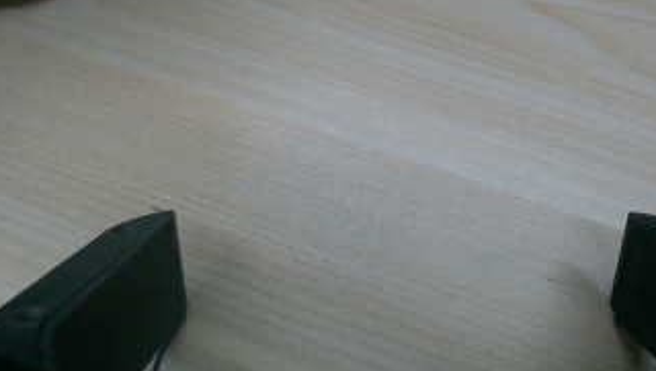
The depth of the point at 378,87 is 12.8 cm.
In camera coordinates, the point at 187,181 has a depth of 11.8 cm.
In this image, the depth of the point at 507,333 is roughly 9.5 cm.
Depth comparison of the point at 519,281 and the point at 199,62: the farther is the point at 199,62.
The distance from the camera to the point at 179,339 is 9.9 cm.
